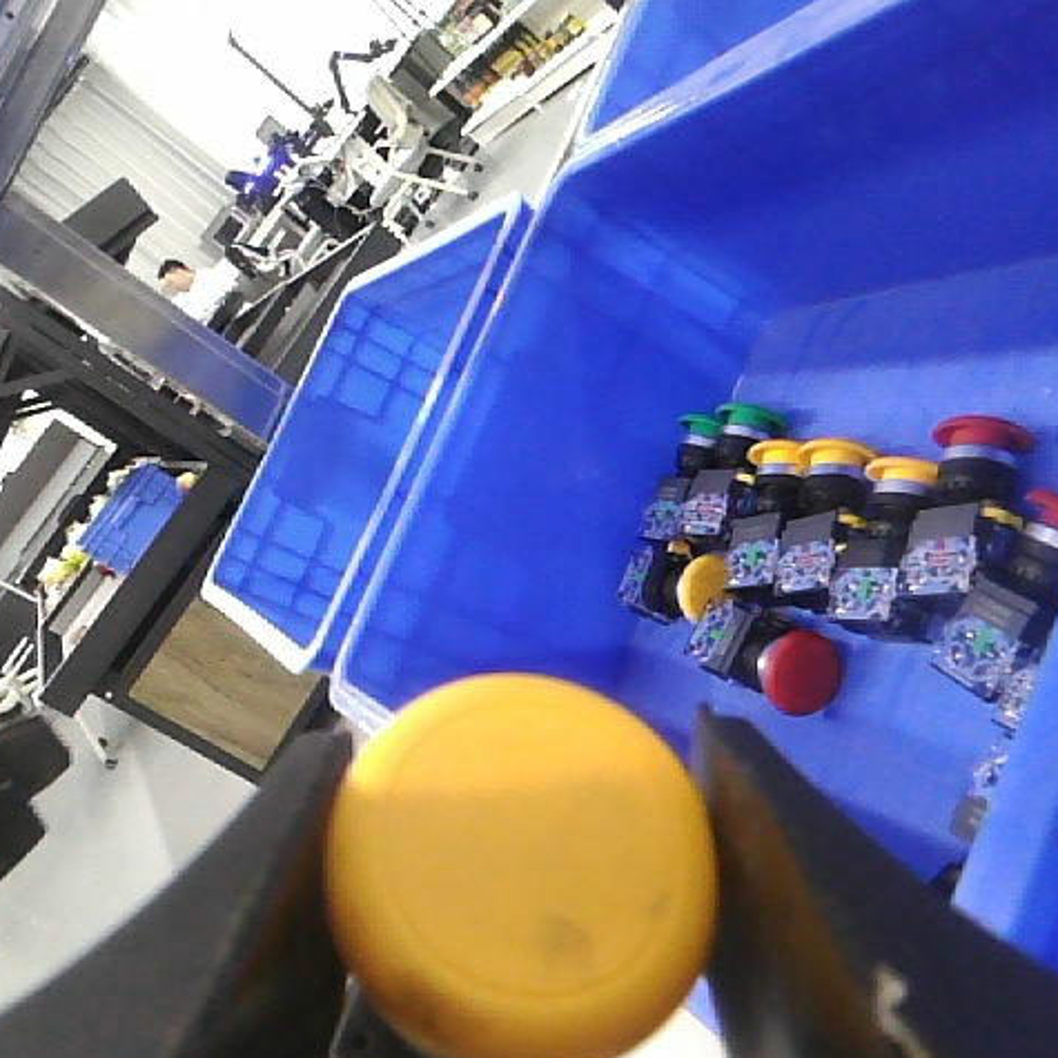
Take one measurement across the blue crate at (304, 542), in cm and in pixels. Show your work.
Actual size ~ 32.2 cm
Edges: (261, 640), (444, 232)
Apparent size = sqrt((444 - 261)**2 + (640 - 232)**2) = 447 px
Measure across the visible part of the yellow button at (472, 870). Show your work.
Actual size ~ 3.4 cm
Edges: (326, 870), (713, 870)
Apparent size = 713 - 326 = 387 px
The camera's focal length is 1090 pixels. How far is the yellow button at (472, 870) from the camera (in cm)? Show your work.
Depth = focal length * actual size / apparent size = 1090 * 3.4 / 387 = 9.6 cm
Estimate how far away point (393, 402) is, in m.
1.060
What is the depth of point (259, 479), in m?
1.024
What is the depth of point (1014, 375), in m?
0.468
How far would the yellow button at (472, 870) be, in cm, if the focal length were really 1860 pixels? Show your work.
Depth = focal length * actual size / apparent size = 1860 * 3.4 / 387 = 16.3 cm
